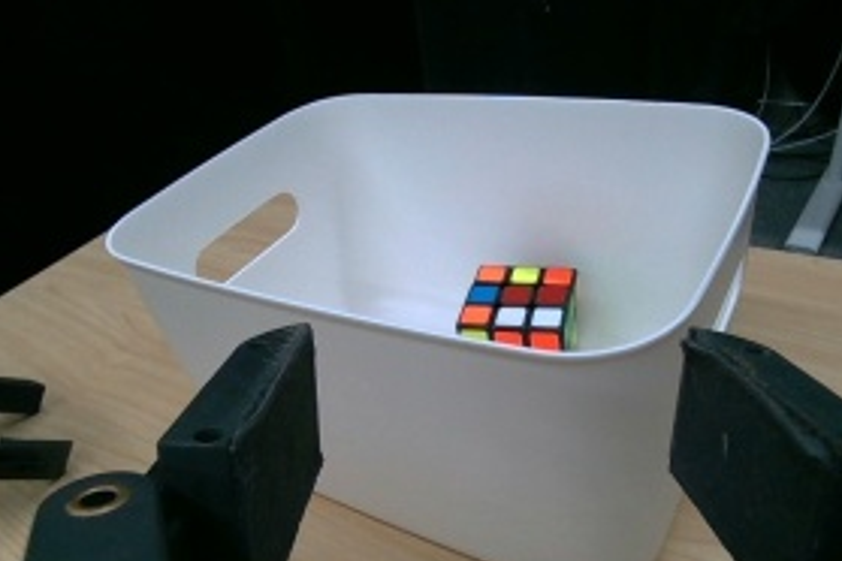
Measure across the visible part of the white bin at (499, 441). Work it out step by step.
True span ≈ 22.0 cm
Opposite edges: (356, 503), (469, 96)
Span in pixels = √((469 - 356)² + (503 - 96)²) = 422 px
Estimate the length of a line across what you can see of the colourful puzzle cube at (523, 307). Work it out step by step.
True span ≈ 5.8 cm
Opposite edges: (463, 307), (574, 307)
Span in pixels = 574 - 463 = 111 px
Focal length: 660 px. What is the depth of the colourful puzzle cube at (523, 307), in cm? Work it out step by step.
Depth = focal length · true span / span in pixels = 660 · 5.8 / 111 = 34.5 cm
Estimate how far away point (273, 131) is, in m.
0.371
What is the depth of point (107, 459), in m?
0.403
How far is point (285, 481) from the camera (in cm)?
8.7
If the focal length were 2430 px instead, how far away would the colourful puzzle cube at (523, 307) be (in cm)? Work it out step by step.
Depth = focal length · true span / span in pixels = 2430 · 5.8 / 111 = 127.0 cm
